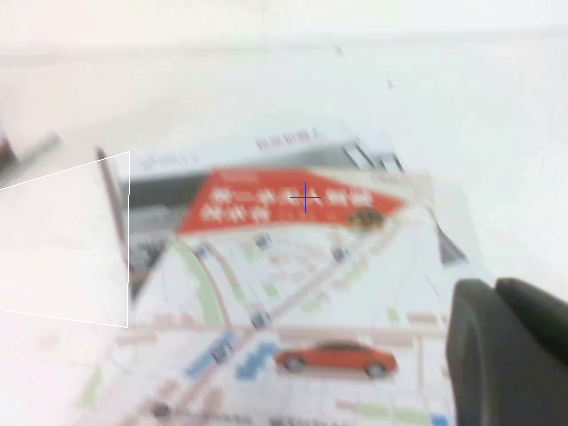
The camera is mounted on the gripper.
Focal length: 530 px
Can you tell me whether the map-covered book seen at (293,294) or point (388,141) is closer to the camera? The map-covered book seen at (293,294)
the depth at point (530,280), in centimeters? 32.8 cm
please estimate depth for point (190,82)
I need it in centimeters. 66.6 cm
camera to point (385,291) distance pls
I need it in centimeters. 30.5 cm
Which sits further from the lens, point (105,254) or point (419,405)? Point (105,254)
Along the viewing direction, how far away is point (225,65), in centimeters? 70.8 cm
